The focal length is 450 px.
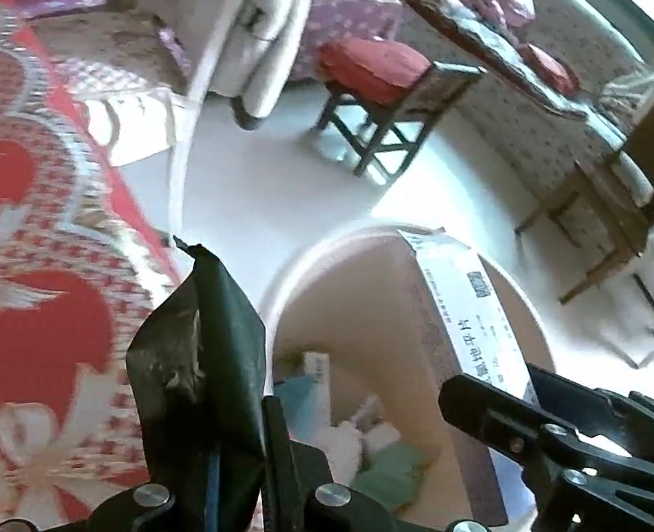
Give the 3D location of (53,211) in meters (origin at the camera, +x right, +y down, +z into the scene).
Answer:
(-0.135, -0.030, 0.194)

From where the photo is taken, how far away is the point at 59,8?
2.632 ft

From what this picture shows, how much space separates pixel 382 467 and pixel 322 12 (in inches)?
57.59

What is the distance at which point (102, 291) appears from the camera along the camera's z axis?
0.184 metres

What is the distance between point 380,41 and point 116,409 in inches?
59.96

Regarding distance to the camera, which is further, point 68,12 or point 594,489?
point 68,12

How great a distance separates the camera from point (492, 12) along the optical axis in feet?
6.609

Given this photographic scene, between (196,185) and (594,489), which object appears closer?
(594,489)

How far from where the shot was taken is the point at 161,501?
2.61 inches

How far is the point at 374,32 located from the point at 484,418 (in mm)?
1819

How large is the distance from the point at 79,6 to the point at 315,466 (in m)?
1.153

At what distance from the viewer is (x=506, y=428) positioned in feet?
0.415

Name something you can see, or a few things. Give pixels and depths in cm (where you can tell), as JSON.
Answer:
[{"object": "cream waste bin", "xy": [404, 257]}, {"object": "dark green foil wrapper", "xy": [204, 374], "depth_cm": 9.6}]

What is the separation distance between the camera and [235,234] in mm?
1166

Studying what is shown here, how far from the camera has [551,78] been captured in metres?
1.893

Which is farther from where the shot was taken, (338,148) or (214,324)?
(338,148)

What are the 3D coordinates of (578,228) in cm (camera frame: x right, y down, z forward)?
(121.8, -19.9, 190.4)

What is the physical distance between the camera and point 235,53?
26.70 inches
